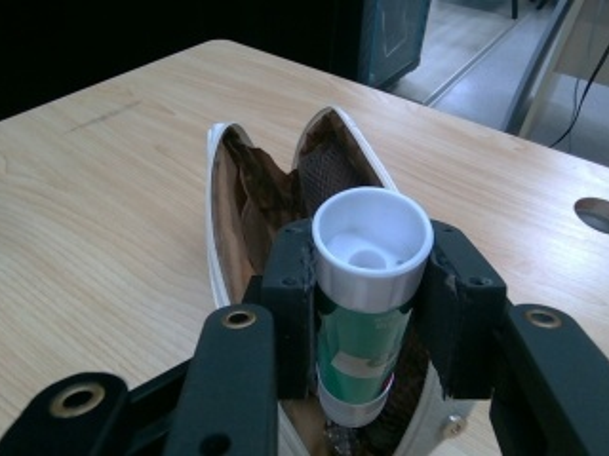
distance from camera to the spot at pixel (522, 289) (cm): 29
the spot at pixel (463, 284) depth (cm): 7
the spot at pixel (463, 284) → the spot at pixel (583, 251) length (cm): 31
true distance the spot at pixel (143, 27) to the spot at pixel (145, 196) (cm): 77
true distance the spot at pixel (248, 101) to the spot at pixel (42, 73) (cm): 57
